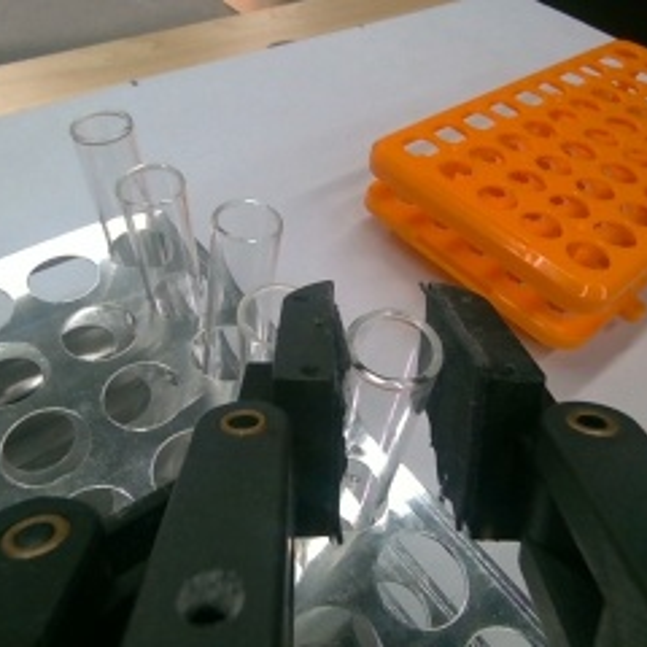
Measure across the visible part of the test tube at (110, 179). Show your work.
Actual size ≈ 4.1 cm
Edge pixels: (99, 114), (127, 266)
Size in pixels = sqrt((127 - 99)^2 + (266 - 114)^2) = 155 px
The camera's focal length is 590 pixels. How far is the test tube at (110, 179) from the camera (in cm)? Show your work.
Depth = focal length * actual size / size in pixels = 590 * 4.1 / 155 = 15.6 cm
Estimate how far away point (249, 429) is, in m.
0.072
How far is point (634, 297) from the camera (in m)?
0.261
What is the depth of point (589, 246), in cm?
23.5
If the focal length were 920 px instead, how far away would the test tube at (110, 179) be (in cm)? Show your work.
Depth = focal length * actual size / size in pixels = 920 * 4.1 / 155 = 24.3 cm
